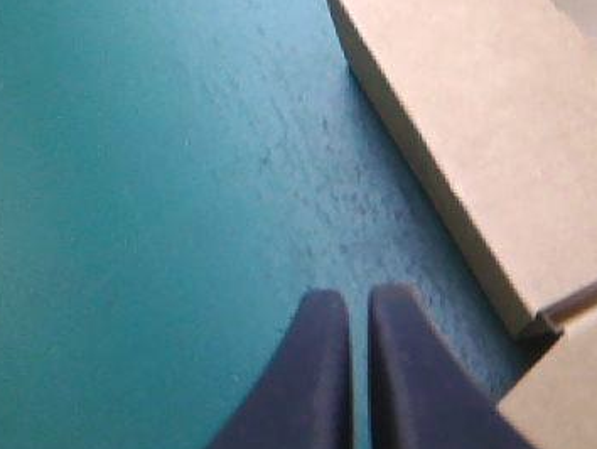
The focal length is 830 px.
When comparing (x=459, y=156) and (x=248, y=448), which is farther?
(x=459, y=156)

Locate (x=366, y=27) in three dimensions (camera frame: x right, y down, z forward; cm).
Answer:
(2.9, -8.3, 34.3)

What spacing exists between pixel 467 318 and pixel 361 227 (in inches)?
2.82

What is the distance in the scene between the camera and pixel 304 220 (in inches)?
17.67

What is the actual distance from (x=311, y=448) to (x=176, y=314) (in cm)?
37.2

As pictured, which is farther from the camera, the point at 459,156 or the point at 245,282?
the point at 245,282

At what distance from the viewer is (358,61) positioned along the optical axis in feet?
1.334

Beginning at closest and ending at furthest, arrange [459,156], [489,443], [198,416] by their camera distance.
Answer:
1. [489,443]
2. [459,156]
3. [198,416]

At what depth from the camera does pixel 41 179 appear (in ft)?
1.559

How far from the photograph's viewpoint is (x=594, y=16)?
45.2 cm

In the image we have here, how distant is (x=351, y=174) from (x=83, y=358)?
167mm

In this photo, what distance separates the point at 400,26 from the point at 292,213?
0.139 meters

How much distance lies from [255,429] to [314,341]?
0.061 feet

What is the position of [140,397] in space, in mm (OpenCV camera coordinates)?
(-78, 85, 437)

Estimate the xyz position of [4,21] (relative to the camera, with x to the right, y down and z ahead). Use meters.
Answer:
(-0.177, -0.123, 0.505)

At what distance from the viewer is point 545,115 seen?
33.7 cm

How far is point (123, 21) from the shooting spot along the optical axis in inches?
19.47

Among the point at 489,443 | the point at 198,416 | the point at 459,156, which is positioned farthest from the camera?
the point at 198,416

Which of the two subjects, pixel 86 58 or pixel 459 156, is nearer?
pixel 459 156

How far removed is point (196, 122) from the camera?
1.548ft

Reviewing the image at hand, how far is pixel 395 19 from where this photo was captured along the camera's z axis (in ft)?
1.133

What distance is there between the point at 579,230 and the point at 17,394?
11.47 inches

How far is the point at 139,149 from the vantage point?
47.2 cm
